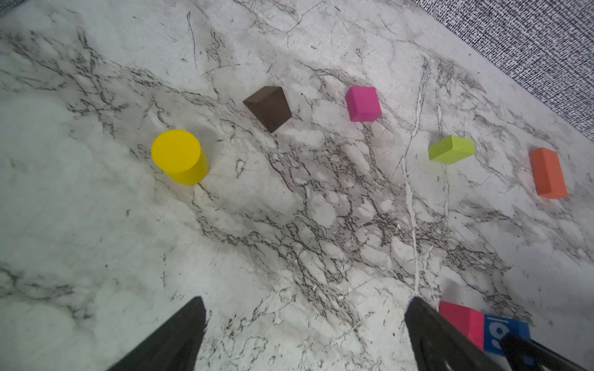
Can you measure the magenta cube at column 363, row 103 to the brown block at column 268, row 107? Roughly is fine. about 10 cm
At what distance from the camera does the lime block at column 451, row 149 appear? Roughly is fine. about 21 cm
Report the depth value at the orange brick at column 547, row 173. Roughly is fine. about 27 cm
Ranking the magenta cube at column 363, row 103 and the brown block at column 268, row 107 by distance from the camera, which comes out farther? the magenta cube
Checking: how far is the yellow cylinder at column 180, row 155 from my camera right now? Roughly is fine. about 14 cm
